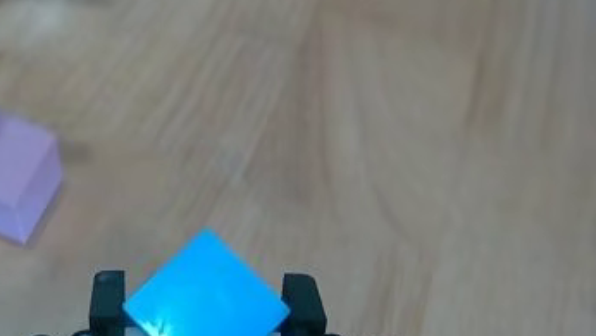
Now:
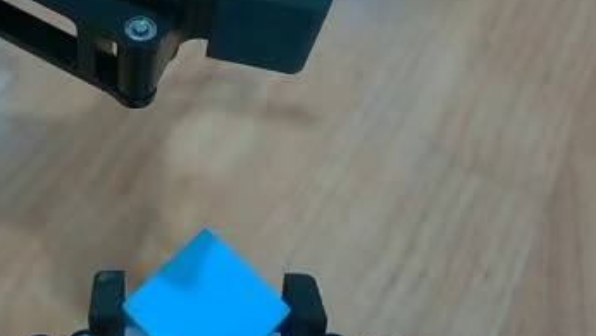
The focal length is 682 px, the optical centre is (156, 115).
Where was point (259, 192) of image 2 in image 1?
[62, 58]
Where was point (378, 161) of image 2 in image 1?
[163, 29]
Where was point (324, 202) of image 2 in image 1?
[117, 62]
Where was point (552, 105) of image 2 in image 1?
out of view
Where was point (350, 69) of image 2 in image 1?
out of view
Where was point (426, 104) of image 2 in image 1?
out of view
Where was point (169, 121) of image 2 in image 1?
out of view
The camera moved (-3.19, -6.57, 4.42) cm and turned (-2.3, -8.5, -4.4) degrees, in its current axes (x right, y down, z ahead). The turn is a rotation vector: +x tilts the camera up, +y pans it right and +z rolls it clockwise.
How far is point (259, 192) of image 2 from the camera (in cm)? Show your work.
Same point in image 1: (62, 58)
Lens distortion: small
With the camera's turn undone = (62, 58) rotated by (2.3, 8.5, 4.4) degrees = (169, 28)
Disparity in y = 28 - 192 = -164 px
Pixels from centre = 28 - 115 = -87 px
Depth = (focal length × move down - pixels from centre × move ahead) / disparity = (682 × (-6.57) - (-87) × 4.42) / (-164) = (-4480.74 - (-384.54)) / (-164) = -4096.2 / (-164) = 25.0 cm
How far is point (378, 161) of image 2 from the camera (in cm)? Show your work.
Same point in image 1: (163, 29)
Lens distortion: small
With the camera's turn undone = (163, 29) rotated by (2.3, 8.5, 4.4) degrees = (273, 4)
Disparity in y = 4 - 161 = -157 px
Pixels from centre = 4 - 115 = -111 px
Depth = (focal length × move down - pixels from centre × move ahead) / disparity = (682 × (-6.57) - (-111) × 4.42) / (-157) = (-4480.74 - (-490.62)) / (-157) = -3990.12 / (-157) = 25.4 cm
